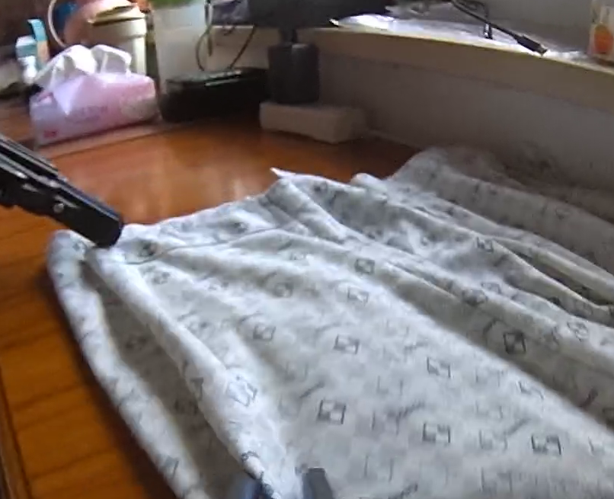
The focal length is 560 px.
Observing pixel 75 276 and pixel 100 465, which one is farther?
pixel 75 276

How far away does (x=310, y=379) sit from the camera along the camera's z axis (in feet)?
0.673

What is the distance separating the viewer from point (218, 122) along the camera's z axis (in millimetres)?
690

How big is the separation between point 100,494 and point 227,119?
1.911 feet

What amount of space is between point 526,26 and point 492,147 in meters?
0.144

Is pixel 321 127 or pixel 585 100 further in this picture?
pixel 321 127

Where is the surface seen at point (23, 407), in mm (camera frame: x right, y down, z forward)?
(-119, 64, 212)

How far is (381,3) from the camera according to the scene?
2.052ft

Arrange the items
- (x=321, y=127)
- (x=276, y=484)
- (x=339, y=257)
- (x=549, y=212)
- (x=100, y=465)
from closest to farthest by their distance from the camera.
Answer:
(x=276, y=484) → (x=100, y=465) → (x=339, y=257) → (x=549, y=212) → (x=321, y=127)

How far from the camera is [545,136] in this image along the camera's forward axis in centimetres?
42.9

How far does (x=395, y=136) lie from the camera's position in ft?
1.889

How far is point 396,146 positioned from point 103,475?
1.453ft

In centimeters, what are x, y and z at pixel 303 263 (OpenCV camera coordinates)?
(-0.2, 0.7, 28.5)

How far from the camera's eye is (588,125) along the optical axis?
1.282 feet

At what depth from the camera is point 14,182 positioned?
0.268 metres

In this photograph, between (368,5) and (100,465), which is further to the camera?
(368,5)

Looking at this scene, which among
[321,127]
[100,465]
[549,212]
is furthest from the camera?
[321,127]

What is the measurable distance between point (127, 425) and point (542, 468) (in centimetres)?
14.7

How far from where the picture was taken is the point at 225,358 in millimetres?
213

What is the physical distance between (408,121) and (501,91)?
4.71 inches

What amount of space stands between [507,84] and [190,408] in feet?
1.125

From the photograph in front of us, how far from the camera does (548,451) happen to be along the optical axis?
151 millimetres

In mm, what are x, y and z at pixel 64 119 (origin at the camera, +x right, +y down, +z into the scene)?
(-299, -172, 660)
